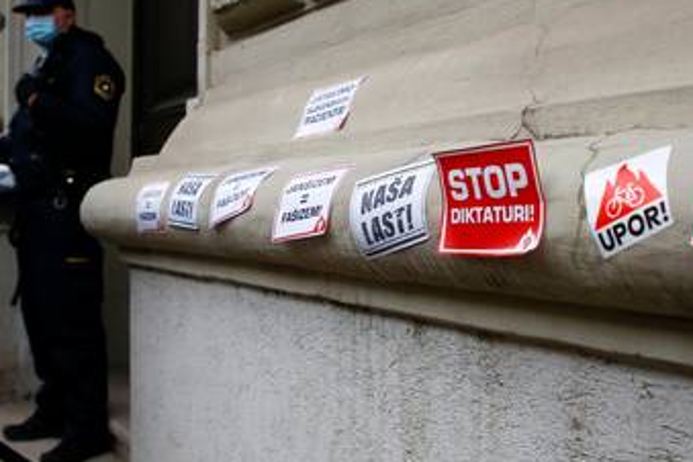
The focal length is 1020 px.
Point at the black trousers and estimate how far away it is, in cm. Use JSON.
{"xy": [64, 313], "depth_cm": 334.8}
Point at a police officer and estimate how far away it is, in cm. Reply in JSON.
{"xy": [56, 227], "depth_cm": 338.6}
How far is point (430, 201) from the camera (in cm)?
154.1
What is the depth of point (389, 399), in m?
1.712
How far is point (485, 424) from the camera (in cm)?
155.4
